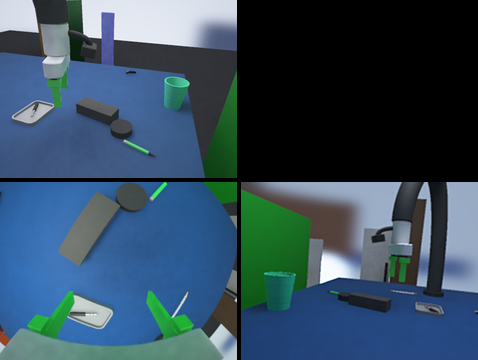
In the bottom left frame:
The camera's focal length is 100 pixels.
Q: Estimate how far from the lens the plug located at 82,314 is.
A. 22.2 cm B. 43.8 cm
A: A
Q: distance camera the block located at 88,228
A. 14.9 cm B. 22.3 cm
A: A
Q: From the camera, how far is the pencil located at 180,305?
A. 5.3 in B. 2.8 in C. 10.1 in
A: C
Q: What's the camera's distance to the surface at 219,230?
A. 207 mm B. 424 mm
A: A
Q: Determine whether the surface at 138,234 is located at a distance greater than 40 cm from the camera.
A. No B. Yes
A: A
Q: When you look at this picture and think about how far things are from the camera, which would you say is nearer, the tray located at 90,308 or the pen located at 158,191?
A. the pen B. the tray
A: A
